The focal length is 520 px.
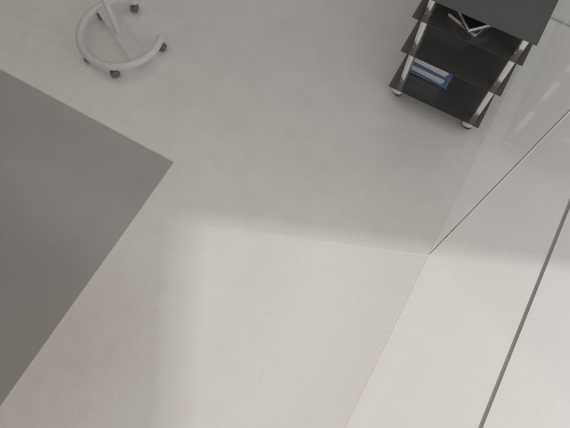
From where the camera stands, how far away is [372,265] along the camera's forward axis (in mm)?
2814

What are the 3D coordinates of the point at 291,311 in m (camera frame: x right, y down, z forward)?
(0.04, 0.51, 2.72)

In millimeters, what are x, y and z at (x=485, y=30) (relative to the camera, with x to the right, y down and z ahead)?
(959, -877, 2494)

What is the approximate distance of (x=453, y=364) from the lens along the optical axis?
1274 mm

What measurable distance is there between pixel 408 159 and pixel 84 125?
6.28 ft

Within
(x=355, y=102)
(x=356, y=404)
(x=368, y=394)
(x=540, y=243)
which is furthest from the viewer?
(x=355, y=102)

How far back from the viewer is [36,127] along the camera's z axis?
3079mm

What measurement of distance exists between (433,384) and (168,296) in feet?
5.61

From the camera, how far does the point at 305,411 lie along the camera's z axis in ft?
8.38

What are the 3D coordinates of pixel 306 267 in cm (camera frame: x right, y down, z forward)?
(12, 29, 281)

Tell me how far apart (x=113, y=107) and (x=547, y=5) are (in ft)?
7.80

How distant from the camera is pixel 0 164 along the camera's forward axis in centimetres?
300

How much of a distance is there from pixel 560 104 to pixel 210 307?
186 cm

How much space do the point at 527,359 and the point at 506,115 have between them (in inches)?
83.1

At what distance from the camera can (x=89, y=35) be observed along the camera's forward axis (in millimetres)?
3321

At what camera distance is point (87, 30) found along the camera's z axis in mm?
3334

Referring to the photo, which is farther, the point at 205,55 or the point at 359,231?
the point at 205,55

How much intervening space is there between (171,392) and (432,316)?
141 cm

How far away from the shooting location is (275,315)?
2715 mm

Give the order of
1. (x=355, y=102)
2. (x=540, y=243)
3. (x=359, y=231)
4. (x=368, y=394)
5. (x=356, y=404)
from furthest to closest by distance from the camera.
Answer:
(x=355, y=102), (x=359, y=231), (x=356, y=404), (x=368, y=394), (x=540, y=243)

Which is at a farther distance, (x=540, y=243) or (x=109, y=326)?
(x=109, y=326)

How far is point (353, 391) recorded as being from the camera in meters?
2.59

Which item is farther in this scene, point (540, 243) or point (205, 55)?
point (205, 55)
